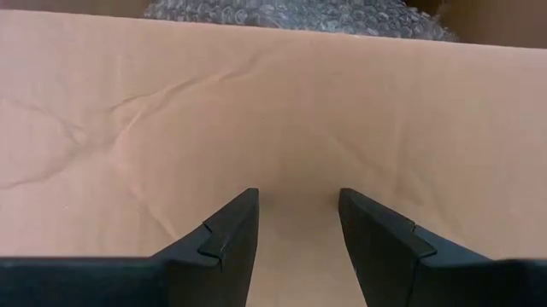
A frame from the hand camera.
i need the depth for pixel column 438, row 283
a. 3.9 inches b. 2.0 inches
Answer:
b
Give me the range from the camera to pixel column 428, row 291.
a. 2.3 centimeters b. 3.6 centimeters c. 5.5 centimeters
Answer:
c
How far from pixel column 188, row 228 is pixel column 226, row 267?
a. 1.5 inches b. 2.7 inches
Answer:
b
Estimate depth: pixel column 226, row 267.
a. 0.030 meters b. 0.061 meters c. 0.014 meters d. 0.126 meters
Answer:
b
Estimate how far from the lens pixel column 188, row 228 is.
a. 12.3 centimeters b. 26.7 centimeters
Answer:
a
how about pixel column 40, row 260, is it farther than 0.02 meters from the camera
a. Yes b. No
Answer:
a
